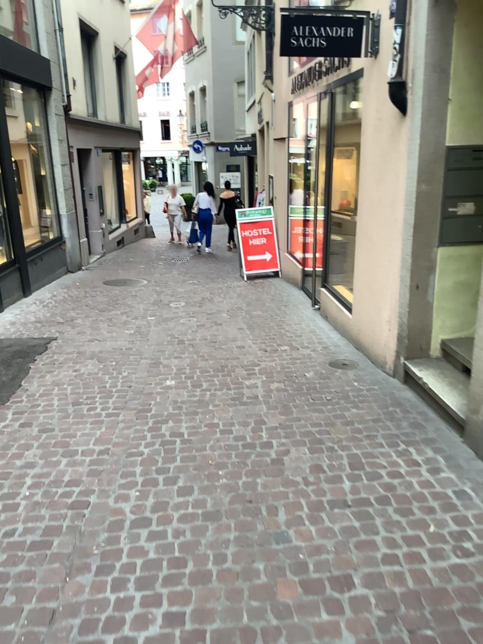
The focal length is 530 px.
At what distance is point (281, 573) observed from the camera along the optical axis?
2150 millimetres

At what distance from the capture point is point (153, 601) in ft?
6.68

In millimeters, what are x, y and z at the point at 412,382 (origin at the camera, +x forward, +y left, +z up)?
(4000, -1291, -506)

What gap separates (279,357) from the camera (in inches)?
190

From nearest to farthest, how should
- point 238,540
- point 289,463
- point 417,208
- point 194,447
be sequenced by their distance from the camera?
point 238,540 < point 289,463 < point 194,447 < point 417,208

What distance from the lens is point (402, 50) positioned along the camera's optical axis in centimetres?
361

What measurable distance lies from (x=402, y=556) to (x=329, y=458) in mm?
843

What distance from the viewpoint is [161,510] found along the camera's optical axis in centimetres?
259

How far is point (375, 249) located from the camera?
448 cm

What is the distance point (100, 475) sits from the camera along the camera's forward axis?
2.92 meters

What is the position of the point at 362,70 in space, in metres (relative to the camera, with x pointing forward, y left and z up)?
(4.28, -0.98, 1.96)

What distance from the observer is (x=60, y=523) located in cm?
252

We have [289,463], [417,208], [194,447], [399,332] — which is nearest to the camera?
[289,463]

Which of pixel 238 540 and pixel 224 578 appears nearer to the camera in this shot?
pixel 224 578

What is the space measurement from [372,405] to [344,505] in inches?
49.8

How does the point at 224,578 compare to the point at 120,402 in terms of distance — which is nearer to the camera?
the point at 224,578

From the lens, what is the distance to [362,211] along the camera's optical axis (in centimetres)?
459

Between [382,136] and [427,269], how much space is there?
1185mm

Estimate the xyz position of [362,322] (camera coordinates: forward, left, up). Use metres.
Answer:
(4.81, -1.10, -0.06)

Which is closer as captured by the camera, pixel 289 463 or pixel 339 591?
pixel 339 591

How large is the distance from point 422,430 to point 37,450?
236cm

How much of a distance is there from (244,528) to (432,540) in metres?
0.82

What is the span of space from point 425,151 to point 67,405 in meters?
3.07
